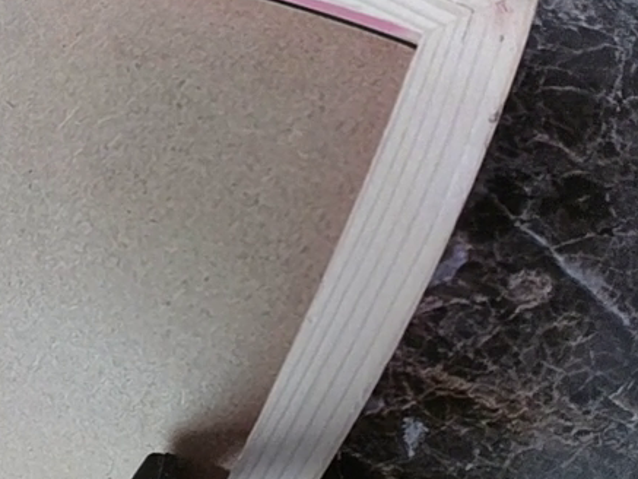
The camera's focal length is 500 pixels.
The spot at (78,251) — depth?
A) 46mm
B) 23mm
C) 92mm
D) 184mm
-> C
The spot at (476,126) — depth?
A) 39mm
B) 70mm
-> B
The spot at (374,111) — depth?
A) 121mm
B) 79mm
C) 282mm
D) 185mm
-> B
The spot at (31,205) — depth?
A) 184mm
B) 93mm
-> B
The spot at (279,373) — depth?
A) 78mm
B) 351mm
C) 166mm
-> A
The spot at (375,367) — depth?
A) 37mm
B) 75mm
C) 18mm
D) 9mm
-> B
